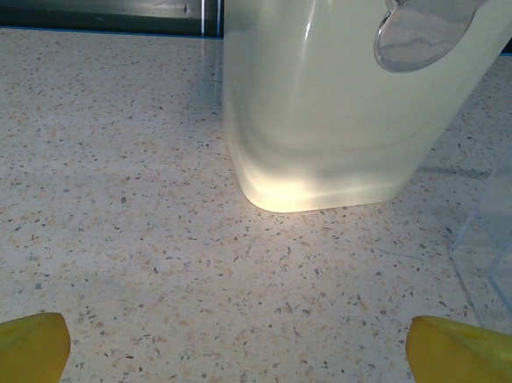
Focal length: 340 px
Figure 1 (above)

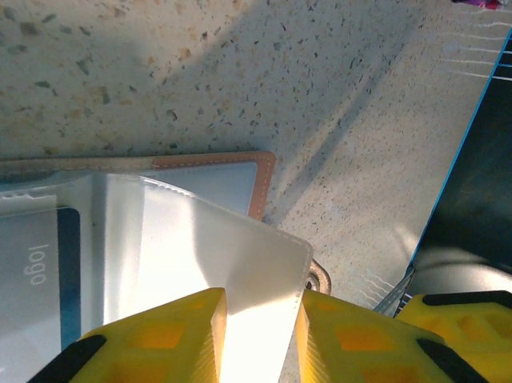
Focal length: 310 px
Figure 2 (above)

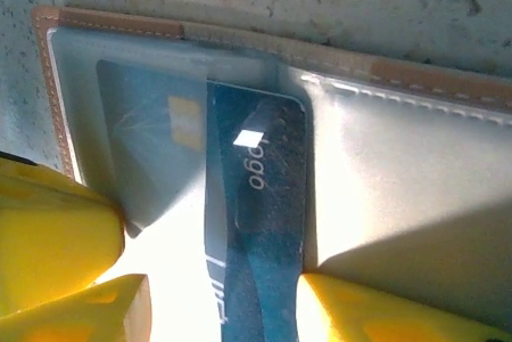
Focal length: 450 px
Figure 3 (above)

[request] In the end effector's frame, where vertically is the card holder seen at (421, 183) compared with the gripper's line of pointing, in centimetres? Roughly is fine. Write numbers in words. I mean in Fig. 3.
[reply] Up three centimetres
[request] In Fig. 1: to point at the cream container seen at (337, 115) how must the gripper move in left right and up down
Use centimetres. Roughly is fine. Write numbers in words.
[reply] Right five centimetres, up four centimetres
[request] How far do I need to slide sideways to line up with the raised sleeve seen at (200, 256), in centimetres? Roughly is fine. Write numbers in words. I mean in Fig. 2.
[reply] Left two centimetres
